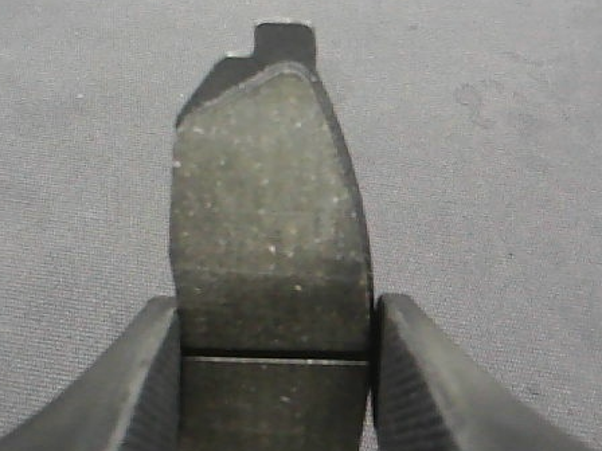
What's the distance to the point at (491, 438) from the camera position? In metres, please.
approximately 0.079 m
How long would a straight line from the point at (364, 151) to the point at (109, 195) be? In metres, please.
approximately 0.166 m
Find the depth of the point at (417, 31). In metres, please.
approximately 0.510 m
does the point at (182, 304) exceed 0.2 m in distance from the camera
nope
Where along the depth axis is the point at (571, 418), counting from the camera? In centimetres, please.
approximately 33.6 cm
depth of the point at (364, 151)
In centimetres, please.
approximately 43.5 cm
